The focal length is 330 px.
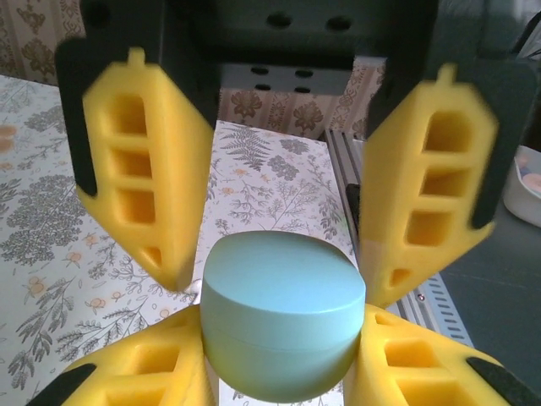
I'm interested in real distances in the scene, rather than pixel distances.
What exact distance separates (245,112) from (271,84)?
629 mm

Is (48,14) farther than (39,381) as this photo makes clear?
Yes

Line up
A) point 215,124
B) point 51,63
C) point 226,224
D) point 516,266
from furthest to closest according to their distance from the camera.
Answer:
point 51,63 > point 516,266 > point 226,224 > point 215,124

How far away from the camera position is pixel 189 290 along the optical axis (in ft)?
1.20

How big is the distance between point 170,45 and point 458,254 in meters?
0.09

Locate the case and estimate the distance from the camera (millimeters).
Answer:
[283, 316], 62 millimeters

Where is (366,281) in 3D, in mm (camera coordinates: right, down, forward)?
(28, 24, 100)

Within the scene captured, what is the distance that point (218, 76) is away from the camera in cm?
12.5

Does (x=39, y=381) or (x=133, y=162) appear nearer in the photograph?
(x=133, y=162)

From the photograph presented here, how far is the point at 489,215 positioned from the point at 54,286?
0.39m

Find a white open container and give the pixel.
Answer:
(527, 181)

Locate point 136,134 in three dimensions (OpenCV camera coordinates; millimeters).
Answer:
(-38, -19, 91)

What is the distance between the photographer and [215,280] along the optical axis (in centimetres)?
7.2

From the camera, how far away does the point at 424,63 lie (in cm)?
7.2

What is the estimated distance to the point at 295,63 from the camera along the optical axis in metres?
0.11

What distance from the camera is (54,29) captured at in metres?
0.63

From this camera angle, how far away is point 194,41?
0.10 metres

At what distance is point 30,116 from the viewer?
0.54m

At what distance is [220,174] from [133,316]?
10.72 inches
